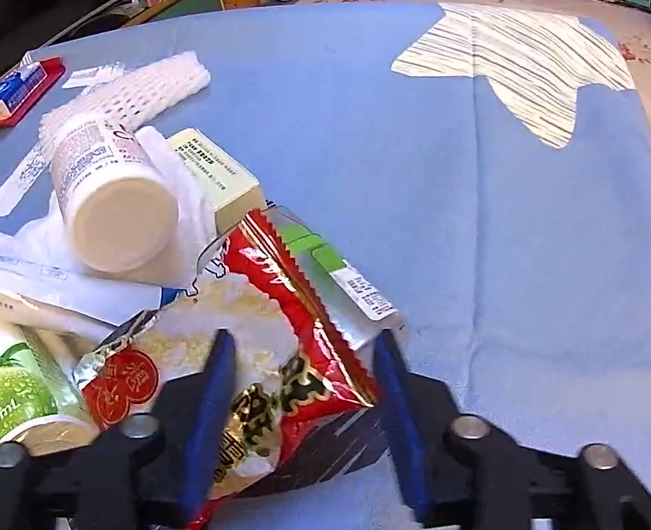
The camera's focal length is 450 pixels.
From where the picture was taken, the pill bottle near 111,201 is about 149 millimeters away.
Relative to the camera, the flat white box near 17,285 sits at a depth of 136 millimeters.
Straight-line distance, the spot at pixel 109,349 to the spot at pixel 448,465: 123 millimeters.
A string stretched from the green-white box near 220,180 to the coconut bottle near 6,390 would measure 138 millimeters.
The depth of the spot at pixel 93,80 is 377 millimeters.
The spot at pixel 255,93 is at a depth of 308 millimeters.
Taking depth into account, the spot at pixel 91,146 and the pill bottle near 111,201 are 33 millimeters apart.
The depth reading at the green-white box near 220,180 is 211 millimeters.
